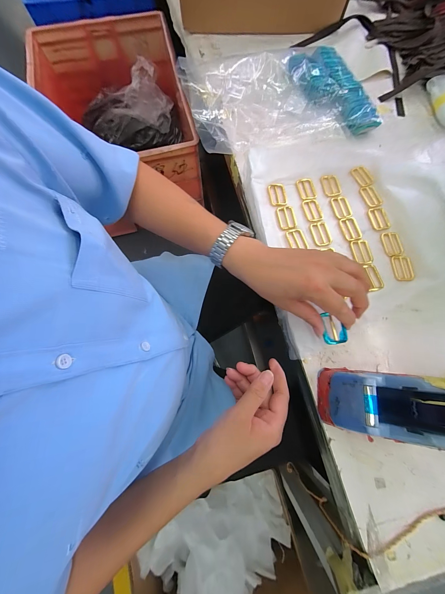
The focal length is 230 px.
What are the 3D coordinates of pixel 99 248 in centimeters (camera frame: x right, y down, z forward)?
(-10.8, -4.3, 20.3)

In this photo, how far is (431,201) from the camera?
41.9 cm

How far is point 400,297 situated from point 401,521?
0.294m

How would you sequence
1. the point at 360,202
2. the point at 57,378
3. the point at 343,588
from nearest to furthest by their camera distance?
the point at 57,378 → the point at 343,588 → the point at 360,202

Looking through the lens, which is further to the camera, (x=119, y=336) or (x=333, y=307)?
(x=333, y=307)

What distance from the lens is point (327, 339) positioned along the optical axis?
0.317m

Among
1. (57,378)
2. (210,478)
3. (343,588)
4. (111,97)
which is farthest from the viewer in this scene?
(111,97)

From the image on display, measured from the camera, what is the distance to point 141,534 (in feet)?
0.831

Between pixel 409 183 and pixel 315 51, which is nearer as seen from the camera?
pixel 409 183

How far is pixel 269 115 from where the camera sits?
448 mm

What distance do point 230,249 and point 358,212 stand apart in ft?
0.895

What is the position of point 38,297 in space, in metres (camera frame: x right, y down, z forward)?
(-0.127, 0.000, 0.160)

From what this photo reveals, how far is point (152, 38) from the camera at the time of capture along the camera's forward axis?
114.5 cm

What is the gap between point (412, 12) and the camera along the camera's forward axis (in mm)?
562

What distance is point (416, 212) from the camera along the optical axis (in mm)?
415

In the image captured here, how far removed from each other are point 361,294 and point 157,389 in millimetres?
275

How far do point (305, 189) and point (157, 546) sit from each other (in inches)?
37.06

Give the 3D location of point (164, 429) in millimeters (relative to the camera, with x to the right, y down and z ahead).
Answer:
(-75, 173, 302)

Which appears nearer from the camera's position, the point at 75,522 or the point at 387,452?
the point at 75,522

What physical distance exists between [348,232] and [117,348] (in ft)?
1.311

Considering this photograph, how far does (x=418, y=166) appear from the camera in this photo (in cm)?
43.9

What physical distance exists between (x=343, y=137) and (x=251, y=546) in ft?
3.394

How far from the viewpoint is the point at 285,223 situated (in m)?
0.405
